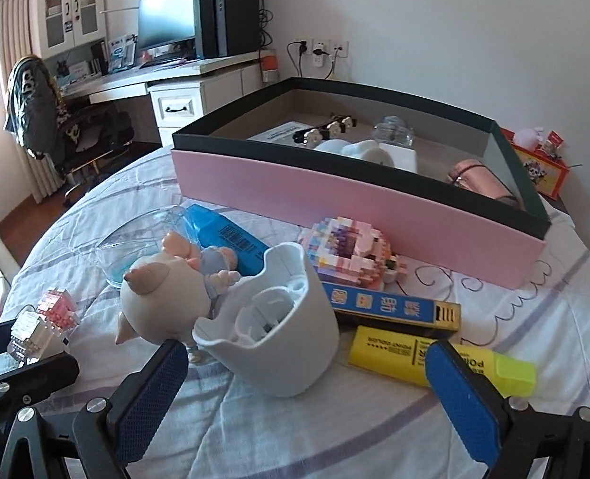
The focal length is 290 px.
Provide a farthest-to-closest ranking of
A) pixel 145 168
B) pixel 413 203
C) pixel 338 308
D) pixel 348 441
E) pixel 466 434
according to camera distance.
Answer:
pixel 145 168, pixel 413 203, pixel 338 308, pixel 348 441, pixel 466 434

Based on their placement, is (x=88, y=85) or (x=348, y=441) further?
(x=88, y=85)

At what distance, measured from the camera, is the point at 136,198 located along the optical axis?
24.2 centimetres

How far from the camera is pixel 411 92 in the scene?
3.700 ft

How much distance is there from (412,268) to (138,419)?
0.562 feet

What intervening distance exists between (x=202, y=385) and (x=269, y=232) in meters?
0.115

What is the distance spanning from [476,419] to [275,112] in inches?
14.44

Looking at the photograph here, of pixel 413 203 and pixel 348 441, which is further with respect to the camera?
pixel 413 203

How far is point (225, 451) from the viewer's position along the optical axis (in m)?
0.098

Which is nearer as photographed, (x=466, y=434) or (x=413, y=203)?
(x=466, y=434)

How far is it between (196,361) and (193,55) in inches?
55.49

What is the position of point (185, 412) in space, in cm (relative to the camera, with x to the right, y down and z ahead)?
(-5.2, 7.8, 11.1)

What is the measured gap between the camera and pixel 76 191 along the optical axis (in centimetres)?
162.7

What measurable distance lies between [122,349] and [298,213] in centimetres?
14.5

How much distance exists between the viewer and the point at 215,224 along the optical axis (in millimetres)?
189

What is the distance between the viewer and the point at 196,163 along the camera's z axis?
21.7cm

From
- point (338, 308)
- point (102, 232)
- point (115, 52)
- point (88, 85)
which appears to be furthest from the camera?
point (115, 52)

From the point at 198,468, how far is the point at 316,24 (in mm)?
1495

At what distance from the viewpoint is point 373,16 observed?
3.176 ft

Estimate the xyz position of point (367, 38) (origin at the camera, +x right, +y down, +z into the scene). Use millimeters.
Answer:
(308, -903, 1047)

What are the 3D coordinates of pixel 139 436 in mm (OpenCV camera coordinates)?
(-46, 56, 62)

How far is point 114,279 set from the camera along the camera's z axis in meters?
0.167

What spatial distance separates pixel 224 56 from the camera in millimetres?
1034
